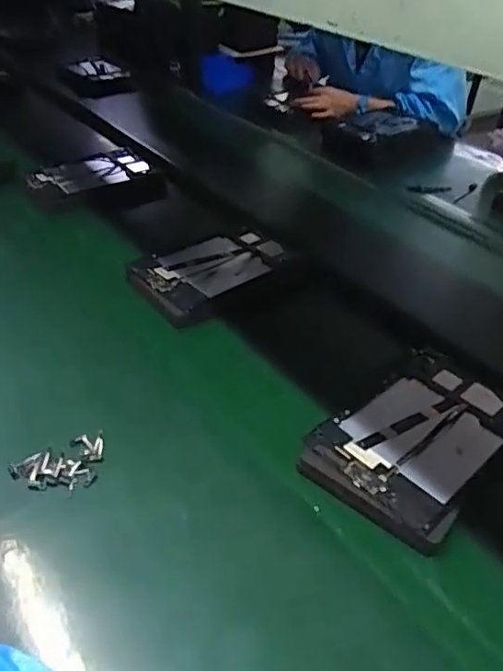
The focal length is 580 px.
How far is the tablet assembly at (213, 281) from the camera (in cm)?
88.6
